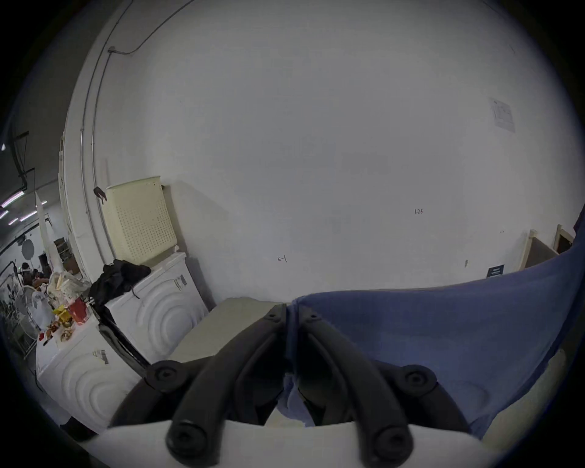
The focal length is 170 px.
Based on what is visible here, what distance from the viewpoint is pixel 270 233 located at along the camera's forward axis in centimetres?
82.9

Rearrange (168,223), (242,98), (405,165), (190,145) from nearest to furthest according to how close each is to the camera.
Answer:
1. (405,165)
2. (242,98)
3. (190,145)
4. (168,223)

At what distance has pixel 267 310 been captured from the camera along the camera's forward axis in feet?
2.84

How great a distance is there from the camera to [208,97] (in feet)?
2.13

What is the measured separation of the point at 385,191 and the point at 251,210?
1.991 ft

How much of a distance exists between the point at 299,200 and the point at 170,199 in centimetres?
89.0

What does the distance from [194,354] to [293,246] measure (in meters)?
0.70

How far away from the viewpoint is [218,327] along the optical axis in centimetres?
75.1

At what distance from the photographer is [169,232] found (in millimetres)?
885

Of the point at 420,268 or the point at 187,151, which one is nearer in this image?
the point at 420,268

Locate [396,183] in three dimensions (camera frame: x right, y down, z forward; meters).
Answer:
(0.409, -0.204, 0.589)

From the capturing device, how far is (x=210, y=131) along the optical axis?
721 mm

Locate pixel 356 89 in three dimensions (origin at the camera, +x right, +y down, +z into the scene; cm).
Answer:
(25.2, -57.4, 49.3)

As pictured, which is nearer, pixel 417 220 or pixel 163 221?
pixel 417 220

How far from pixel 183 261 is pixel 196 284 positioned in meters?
0.37

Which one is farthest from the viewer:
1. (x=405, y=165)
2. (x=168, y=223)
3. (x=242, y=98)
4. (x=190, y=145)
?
(x=168, y=223)

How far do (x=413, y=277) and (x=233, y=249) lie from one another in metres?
0.96

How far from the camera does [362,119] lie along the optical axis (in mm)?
538

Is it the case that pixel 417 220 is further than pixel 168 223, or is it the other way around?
pixel 168 223

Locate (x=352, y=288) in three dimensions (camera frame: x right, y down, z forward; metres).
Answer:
(0.299, 0.268, 0.803)

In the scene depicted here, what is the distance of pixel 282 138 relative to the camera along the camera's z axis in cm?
65.3

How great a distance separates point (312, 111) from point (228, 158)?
1.450 feet

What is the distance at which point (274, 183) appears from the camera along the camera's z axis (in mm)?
734
